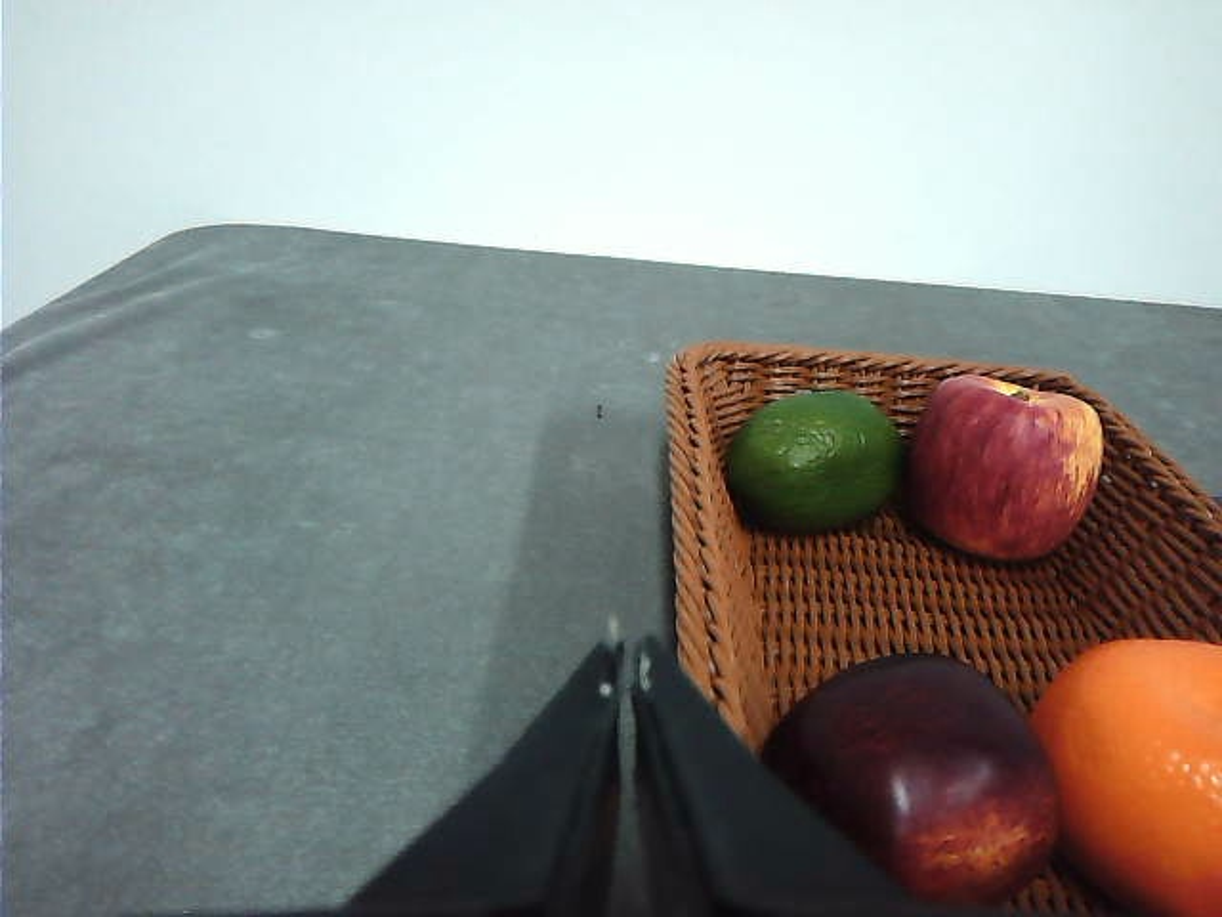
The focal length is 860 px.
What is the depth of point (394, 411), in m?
0.457
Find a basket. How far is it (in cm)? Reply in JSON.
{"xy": [774, 610], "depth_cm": 32.2}
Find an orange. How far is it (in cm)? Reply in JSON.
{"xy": [1127, 721], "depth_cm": 21.3}
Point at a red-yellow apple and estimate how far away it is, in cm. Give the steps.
Location: (1007, 457)
Edges: (985, 554), (1021, 386)
Size in pixels = √((1021 − 985)² + (554 − 386)²) = 172 px
Actual size ≈ 6.8 cm
Depth = focal length × actual size ÷ size in pixels = 860 × 6.8 ÷ 172 = 34.0 cm
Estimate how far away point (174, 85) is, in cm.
66.2
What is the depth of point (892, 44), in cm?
64.4
